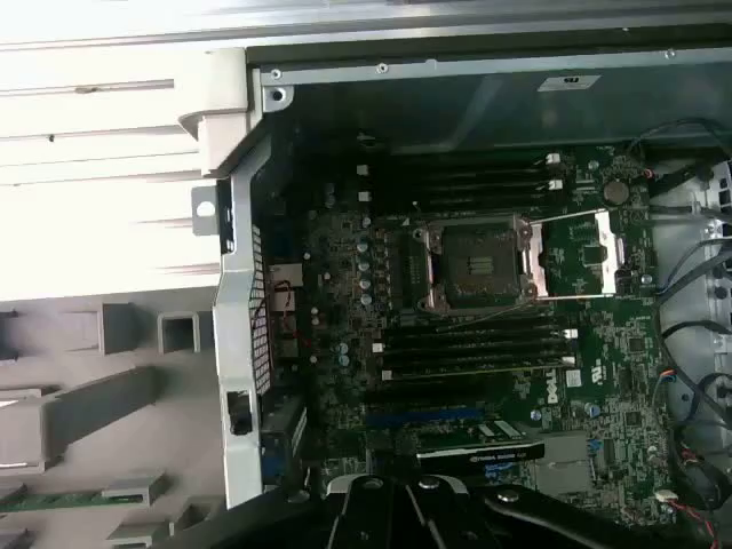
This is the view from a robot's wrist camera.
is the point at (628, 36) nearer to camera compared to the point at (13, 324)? yes
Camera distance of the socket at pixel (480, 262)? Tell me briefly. Its depth is about 14.1in.
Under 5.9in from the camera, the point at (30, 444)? no
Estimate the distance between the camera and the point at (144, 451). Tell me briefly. It's roughly 14.2in from the lens.
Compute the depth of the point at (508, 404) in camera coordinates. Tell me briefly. Looks like 14.1in.
